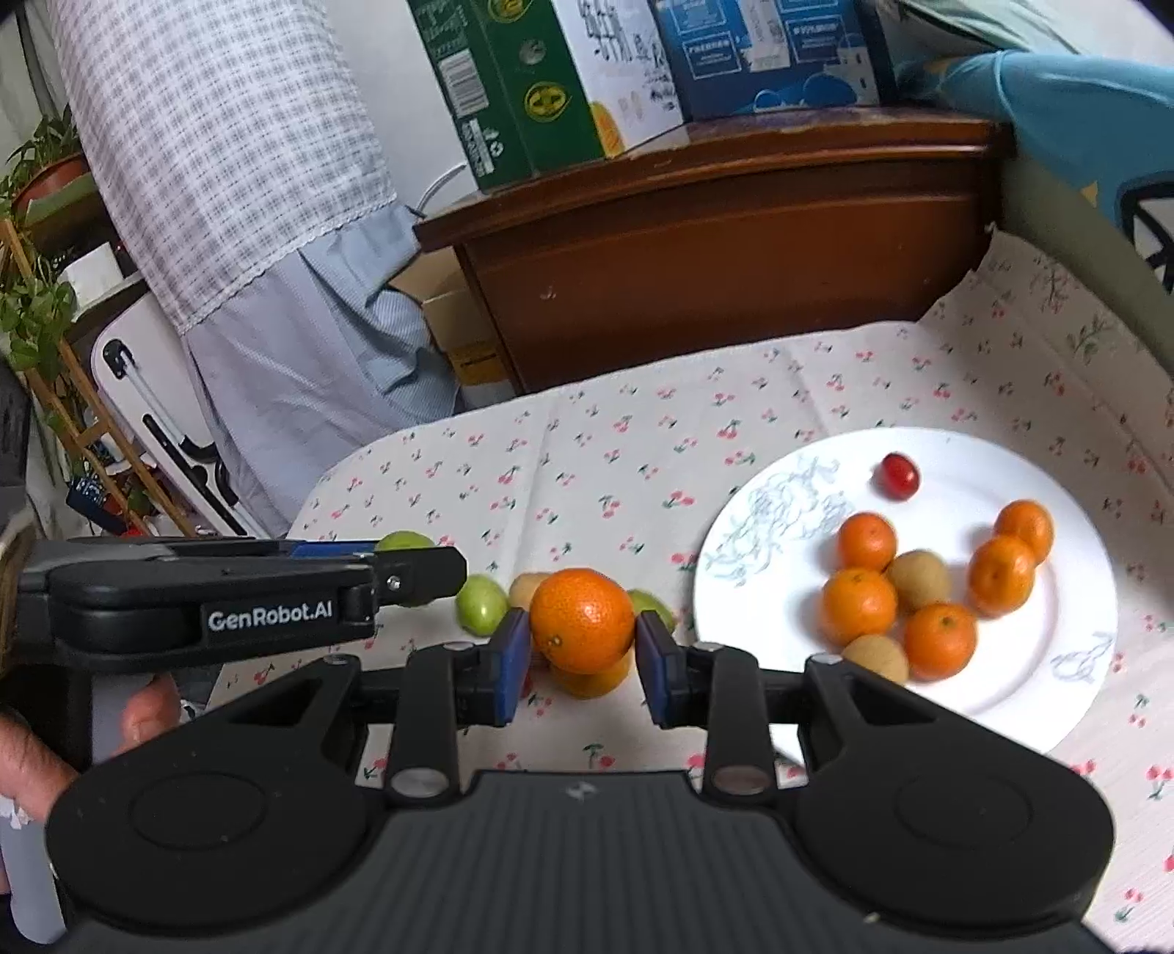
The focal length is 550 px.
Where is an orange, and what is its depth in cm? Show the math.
Location: (580, 614)
Opposite edges: (582, 569), (582, 674)
Apparent span = 674 - 569 = 105 px
Physical span ≈ 2.8 cm
Depth = focal length × physical span / apparent span = 550 × 2.8 / 105 = 14.7 cm
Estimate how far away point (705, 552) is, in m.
0.254
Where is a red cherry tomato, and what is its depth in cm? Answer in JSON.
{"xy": [899, 472], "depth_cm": 24.3}
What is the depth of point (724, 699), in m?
0.078
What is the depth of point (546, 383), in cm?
51.1
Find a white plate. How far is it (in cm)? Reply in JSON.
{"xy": [1012, 687], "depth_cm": 15.5}
